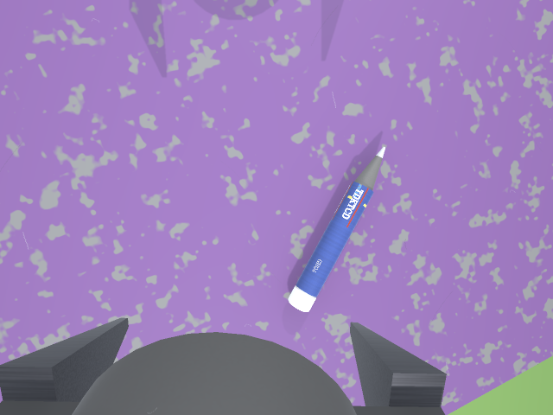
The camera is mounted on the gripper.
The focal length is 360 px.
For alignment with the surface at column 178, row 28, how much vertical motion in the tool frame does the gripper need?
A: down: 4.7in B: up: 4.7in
B
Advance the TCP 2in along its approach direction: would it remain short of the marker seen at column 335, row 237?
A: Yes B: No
A
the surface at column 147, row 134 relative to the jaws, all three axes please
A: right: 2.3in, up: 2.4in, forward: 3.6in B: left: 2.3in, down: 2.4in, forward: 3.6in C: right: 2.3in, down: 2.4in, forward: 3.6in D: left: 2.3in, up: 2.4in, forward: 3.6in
D
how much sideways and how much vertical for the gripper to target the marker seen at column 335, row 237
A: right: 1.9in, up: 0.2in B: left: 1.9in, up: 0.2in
A
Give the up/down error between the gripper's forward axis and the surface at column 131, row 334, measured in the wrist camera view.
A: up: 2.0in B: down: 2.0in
B
